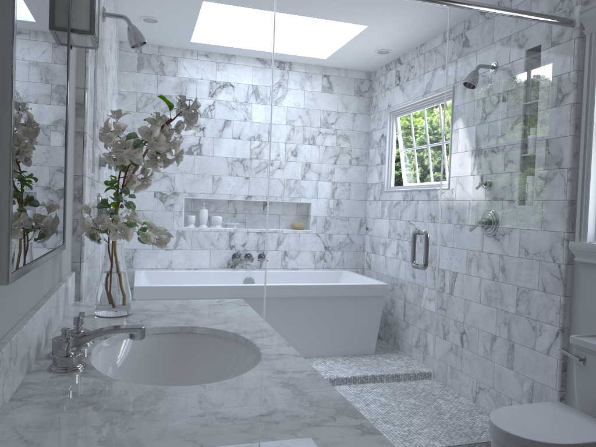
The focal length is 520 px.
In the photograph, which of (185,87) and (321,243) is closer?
(321,243)

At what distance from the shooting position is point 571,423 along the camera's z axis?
77.9 inches

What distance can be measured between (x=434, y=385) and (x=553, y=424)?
3.22m

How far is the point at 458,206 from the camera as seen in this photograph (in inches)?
220

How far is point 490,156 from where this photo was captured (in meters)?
5.71

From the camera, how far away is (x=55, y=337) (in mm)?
1222

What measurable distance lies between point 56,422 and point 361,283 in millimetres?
5073

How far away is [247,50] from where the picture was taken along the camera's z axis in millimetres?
6935

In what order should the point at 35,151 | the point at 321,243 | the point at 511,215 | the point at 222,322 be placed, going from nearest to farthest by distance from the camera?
the point at 35,151, the point at 222,322, the point at 511,215, the point at 321,243

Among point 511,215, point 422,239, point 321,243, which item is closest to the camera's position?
point 511,215

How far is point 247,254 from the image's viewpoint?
19.9 feet

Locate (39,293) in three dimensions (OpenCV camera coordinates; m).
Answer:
(-0.66, 0.18, 1.31)

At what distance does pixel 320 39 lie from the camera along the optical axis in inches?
281

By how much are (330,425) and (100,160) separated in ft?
15.4

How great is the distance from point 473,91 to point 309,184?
2250mm

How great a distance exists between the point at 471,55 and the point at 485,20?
1.71 feet

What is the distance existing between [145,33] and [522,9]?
5187 millimetres

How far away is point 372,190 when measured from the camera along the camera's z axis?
6.59 meters

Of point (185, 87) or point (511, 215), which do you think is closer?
point (511, 215)

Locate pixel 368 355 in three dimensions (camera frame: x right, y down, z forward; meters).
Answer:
(0.72, 1.36, 5.31)

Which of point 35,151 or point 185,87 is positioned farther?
point 185,87

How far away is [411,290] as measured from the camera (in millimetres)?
5590

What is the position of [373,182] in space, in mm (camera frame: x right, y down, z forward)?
(974, -526, 6619)
